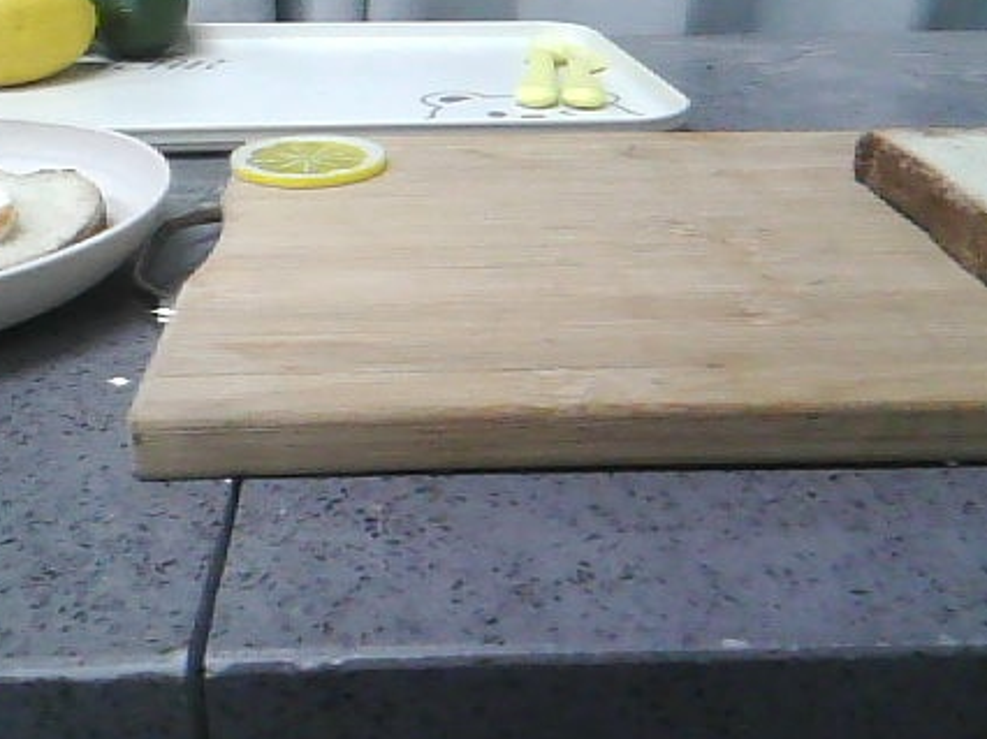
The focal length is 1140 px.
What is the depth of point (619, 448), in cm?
25.8
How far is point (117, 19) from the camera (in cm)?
64.8
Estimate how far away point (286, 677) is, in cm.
20.6
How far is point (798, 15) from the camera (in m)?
0.859
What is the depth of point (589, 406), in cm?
25.6
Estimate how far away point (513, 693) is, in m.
0.210
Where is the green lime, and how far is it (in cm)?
(140, 1), 65.0 cm
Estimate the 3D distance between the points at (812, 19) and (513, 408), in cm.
69.6
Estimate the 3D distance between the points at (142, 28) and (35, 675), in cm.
52.2
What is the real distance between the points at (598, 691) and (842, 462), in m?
0.089
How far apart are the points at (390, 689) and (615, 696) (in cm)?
4.2
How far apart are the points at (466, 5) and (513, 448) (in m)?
0.625
